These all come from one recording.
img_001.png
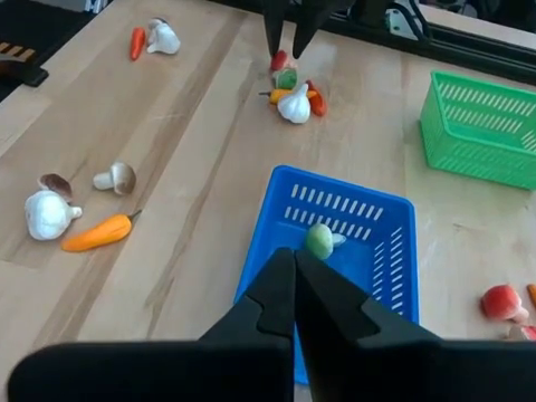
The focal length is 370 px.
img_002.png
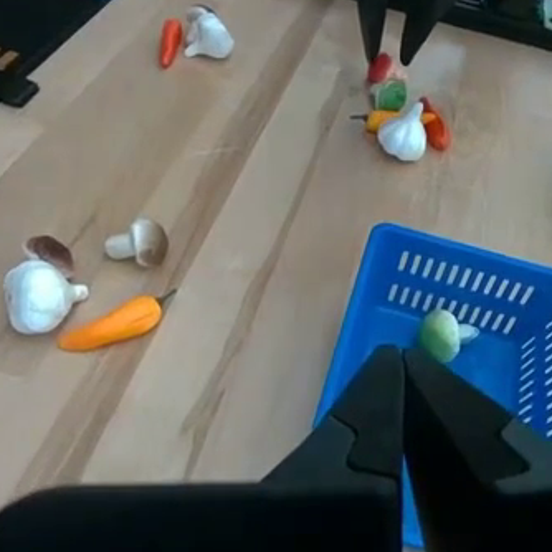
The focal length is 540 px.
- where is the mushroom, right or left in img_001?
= left
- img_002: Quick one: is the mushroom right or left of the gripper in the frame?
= left
